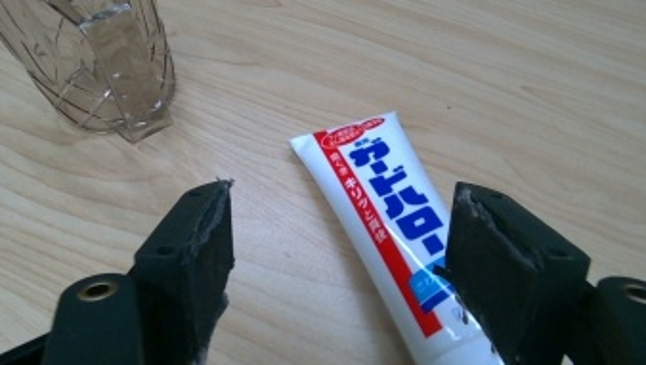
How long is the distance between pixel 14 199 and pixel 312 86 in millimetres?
173

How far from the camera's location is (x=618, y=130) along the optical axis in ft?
0.807

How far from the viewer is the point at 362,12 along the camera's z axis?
301mm

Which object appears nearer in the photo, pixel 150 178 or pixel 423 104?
pixel 150 178

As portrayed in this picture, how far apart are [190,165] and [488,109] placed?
0.175 m

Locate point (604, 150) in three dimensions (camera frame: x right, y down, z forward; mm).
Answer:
(157, -18, 237)

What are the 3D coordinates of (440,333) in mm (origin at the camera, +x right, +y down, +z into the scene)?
(40, 52, 142)

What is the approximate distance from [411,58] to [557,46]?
3.98 inches

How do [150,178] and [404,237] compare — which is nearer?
[404,237]

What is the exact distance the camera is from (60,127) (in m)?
0.231

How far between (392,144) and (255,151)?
7.4 cm

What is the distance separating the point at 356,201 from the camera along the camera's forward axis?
181 mm

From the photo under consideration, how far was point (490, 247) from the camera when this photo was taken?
0.084 meters

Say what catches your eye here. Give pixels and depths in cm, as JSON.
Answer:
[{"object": "handle", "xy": [123, 56], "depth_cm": 20.1}]

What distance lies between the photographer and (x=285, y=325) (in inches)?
6.88

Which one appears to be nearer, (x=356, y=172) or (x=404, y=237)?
(x=404, y=237)

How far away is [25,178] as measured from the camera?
21.0cm

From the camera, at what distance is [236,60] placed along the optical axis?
0.268m
